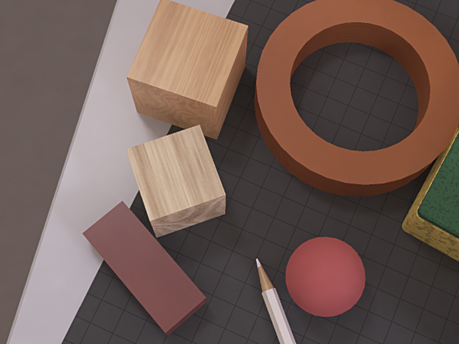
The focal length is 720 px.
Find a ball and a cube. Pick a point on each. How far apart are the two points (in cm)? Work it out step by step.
Ball: pixel (325, 276), depth ~ 34.3 cm
Cube: pixel (188, 67), depth ~ 36.4 cm
Difference across the image ~ 12.2 cm
Depth difference = 36.4 - 34.3 = 2.1 cm
Distance = sqrt(difference across the image**2 + depth difference**2) = sqrt(12.2**2 + 2.1**2) = 12.4 cm
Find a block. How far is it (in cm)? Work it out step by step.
Location: (145, 267)
Opposite edges: (102, 216), (187, 317)
Apparent size = sqrt((187 - 102)**2 + (317 - 216)**2) = 132 px
True size ~ 6.8 cm
Depth = focal length * true size / apparent size = 720 * 6.8 / 132 = 37.1 cm
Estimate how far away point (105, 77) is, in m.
0.415
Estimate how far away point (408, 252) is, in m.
0.387
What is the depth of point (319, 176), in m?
0.377
